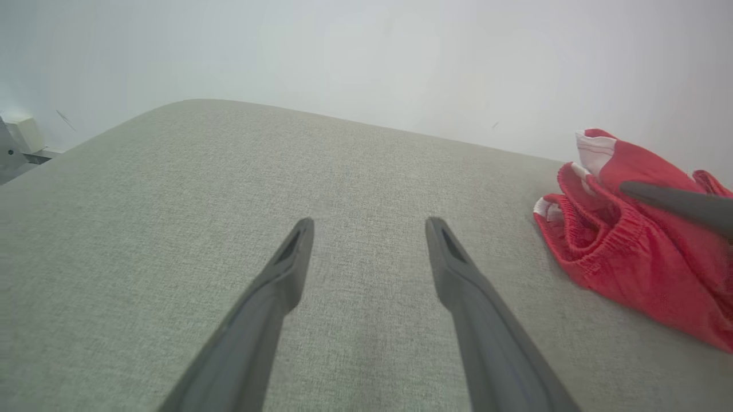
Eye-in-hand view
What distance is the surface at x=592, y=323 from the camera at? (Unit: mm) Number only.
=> 204
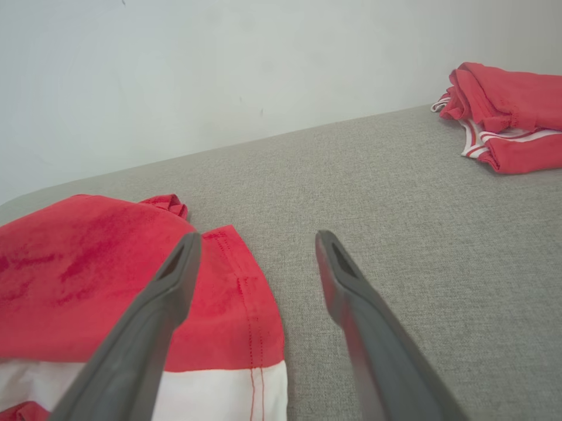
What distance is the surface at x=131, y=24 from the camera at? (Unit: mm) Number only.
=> 537
